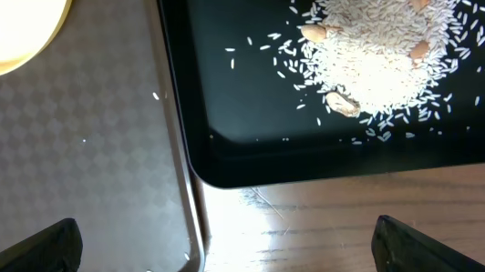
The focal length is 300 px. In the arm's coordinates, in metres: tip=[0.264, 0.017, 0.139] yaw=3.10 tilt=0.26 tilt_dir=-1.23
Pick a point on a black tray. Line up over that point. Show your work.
Black tray: pixel (232, 117)
Spot straight below the gripper: (240, 144)
Gap right in the image: about -0.006 m
Gap up in the image: about 0.022 m
Image right, in the arm's axes = (cos(yaw), sin(yaw)) = (cos(3.10), sin(3.10)) = (-0.999, 0.042)
Image up, in the arm's axes = (-sin(yaw), cos(yaw)) = (-0.042, -0.999)
Move = gap right * image right + gap up * image up = -0.006 * (-0.999, 0.042) + 0.022 * (-0.042, -0.999) = (0.005, -0.022) m
Target = tip + move = (0.264, 0.017) + (0.005, -0.022) = (0.269, -0.005) m
Length of the move = sqrt(0.005^2 + (-0.022)^2) = 0.023 m
Lined up to begin with (within 0.02 m)? 0.023 >= 0.02, so no
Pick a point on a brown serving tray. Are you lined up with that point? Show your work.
Brown serving tray: pixel (68, 173)
Spot straight below the gripper: (240, 144)
Gap right in the image: about -0.156 m
Gap up in the image: about -0.032 m
Image right, in the arm's axes = (cos(yaw), sin(yaw)) = (cos(3.10), sin(3.10)) = (-0.999, 0.042)
Image up, in the arm's axes = (-sin(yaw), cos(yaw)) = (-0.042, -0.999)
Move = gap right * image right + gap up * image up = -0.156 * (-0.999, 0.042) + (-0.032) * (-0.042, -0.999) = (0.157, 0.025) m
Target = tip + move = (0.264, 0.017) + (0.157, 0.025) = (0.421, 0.042) m
Length of the move = sqrt(0.157^2 + 0.025^2) = 0.159 m
Lined up (within 0.02 m)? 0.159 >= 0.02, so no
